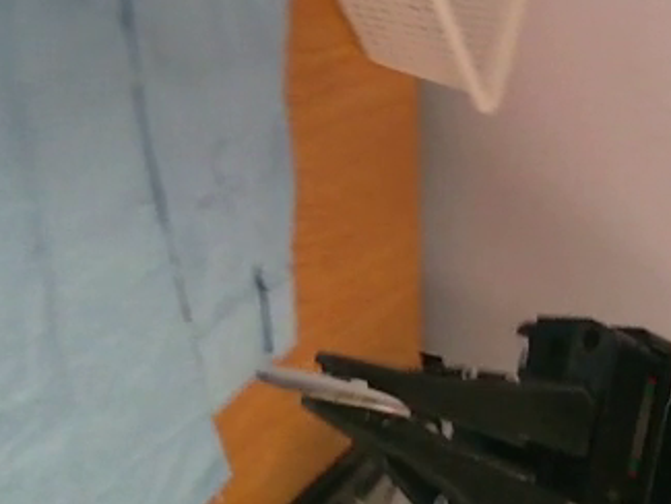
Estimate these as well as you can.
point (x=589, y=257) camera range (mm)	785
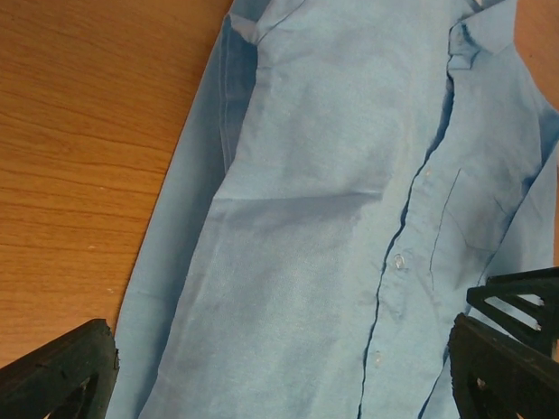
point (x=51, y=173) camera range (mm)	171
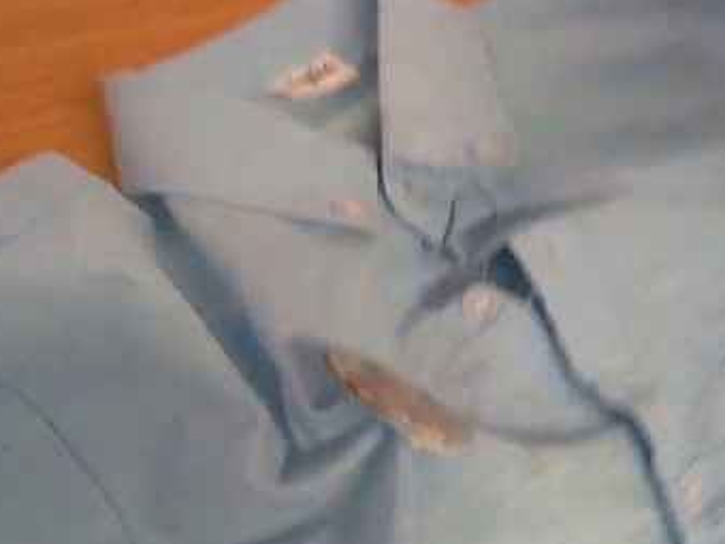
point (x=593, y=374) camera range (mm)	274
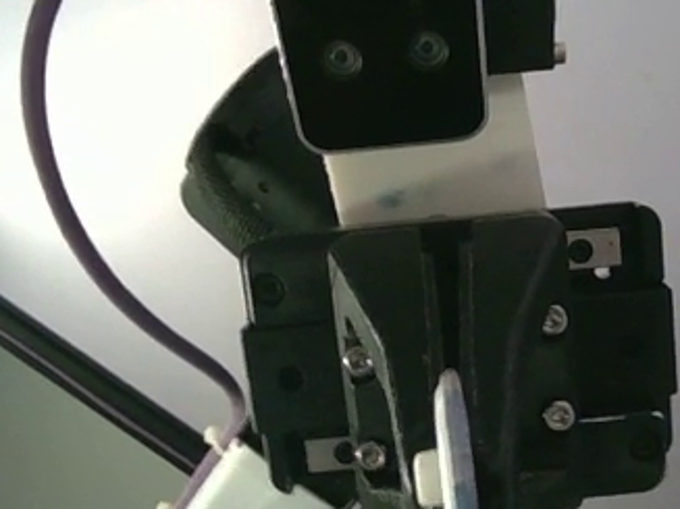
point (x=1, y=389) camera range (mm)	968
